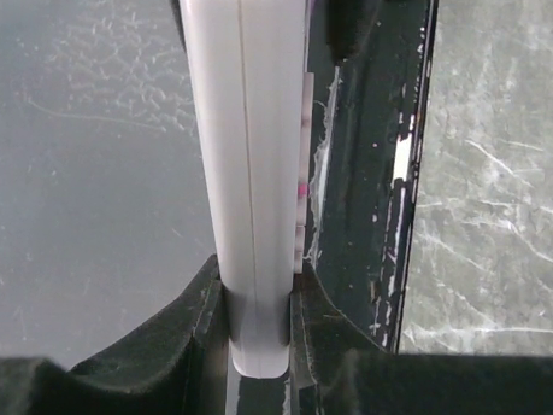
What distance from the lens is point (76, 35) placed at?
528 mm

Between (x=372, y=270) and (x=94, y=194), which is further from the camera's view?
(x=94, y=194)

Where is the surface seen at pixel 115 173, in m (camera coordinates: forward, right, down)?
(0.498, -0.153, -0.033)

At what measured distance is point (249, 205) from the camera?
0.091 metres

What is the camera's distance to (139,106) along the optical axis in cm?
48.7

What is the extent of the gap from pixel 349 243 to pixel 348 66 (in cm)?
13.4

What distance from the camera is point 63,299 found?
20.59 inches

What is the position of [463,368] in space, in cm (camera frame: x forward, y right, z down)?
(3.3, 1.2, 1.0)

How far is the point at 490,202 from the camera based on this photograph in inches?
13.91

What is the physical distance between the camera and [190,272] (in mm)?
454

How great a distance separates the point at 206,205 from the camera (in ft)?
1.474

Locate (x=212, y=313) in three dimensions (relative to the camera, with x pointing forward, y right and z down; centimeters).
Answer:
(10.2, -1.2, 2.0)

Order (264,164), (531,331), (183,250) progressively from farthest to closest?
1. (183,250)
2. (531,331)
3. (264,164)

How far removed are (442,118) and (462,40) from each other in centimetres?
5.7

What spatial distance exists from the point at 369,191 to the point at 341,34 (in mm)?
300

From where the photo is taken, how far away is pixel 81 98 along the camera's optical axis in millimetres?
521

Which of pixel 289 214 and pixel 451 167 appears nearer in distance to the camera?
pixel 289 214

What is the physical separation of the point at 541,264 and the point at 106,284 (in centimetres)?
37.2

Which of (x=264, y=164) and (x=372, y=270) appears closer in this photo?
(x=264, y=164)

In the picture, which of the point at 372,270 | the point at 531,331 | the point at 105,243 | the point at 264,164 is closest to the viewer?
the point at 264,164

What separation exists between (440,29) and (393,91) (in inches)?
2.11

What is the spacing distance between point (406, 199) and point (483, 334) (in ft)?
0.348

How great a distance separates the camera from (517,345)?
34.3 cm
